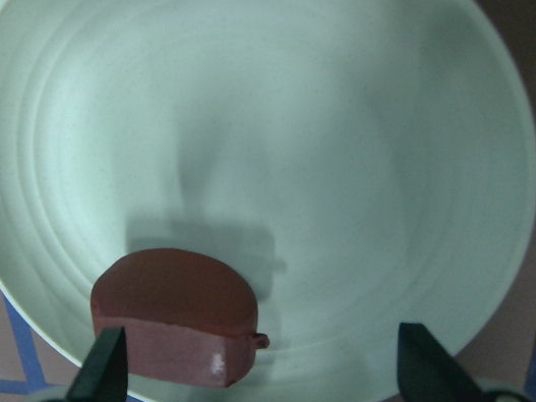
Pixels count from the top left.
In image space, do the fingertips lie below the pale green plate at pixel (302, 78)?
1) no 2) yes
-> 2)
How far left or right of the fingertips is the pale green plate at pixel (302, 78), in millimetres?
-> Right 14 mm
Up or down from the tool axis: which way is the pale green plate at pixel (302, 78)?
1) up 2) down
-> 1)
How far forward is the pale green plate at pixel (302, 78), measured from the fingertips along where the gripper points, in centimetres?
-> 0.6 cm
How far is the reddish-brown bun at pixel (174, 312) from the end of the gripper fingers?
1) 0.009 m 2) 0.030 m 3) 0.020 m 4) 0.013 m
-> 2)
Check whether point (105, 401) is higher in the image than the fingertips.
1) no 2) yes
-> 1)
